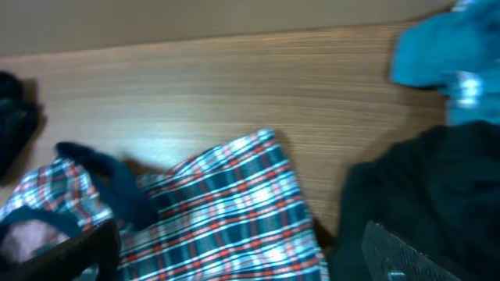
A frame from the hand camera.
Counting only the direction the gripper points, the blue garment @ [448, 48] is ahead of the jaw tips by 23.0 cm.
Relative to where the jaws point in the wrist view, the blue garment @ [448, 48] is 4.8 cm up.
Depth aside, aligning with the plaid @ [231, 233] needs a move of 2.0 cm left and 16.2 cm down.
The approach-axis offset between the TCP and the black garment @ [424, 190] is 10.7 cm.
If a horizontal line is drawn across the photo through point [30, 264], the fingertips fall above it.
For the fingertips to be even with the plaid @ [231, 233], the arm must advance 16.1 cm.
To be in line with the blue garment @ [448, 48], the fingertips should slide 22.5 cm right.
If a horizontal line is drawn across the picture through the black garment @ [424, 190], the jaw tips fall below it.
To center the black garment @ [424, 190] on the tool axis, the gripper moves 15.2 cm right and 5.8 cm down.
